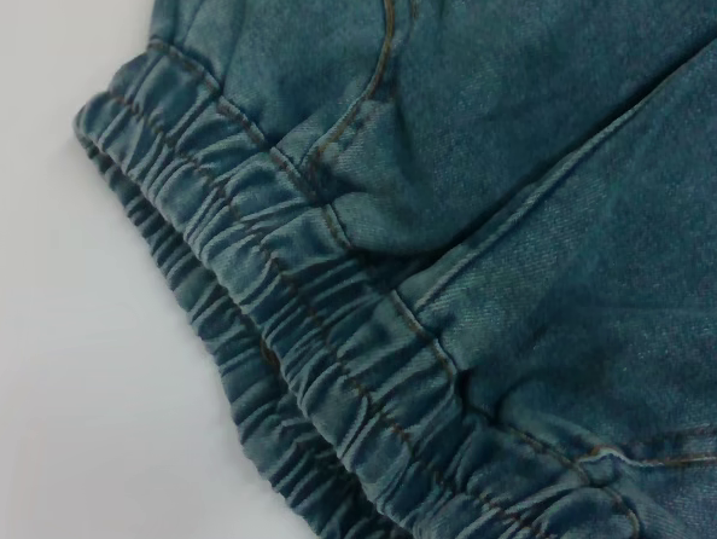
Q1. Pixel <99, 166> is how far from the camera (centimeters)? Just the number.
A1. 27.1

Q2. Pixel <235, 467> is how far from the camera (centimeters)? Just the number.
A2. 25.1

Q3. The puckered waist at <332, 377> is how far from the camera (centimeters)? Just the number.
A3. 24.1

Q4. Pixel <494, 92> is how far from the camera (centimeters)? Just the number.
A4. 25.4

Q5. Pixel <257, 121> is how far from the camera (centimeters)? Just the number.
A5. 26.4

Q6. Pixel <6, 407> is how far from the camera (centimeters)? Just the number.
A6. 26.6

